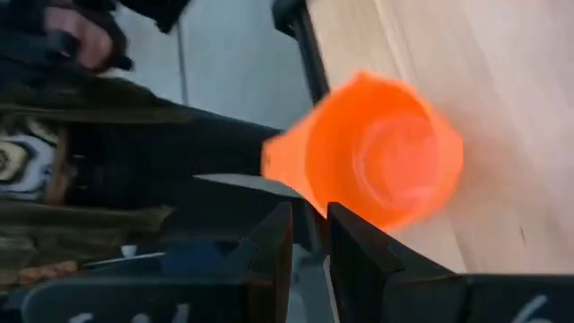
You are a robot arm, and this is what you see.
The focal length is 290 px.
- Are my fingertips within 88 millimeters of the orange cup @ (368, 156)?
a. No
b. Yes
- a
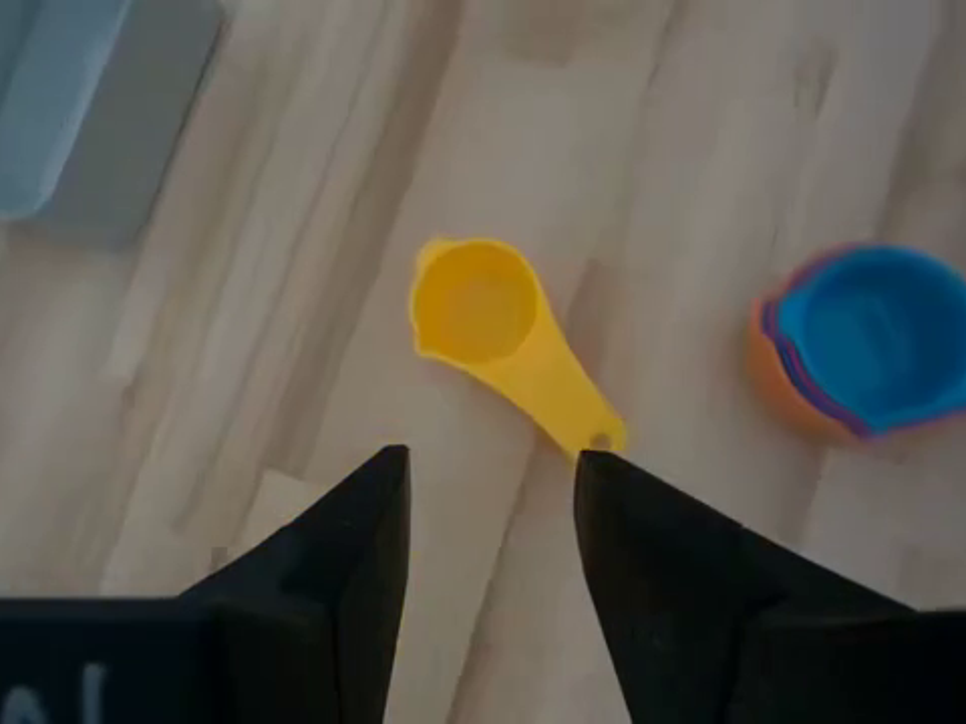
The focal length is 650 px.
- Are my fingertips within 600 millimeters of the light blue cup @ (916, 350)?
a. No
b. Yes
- b
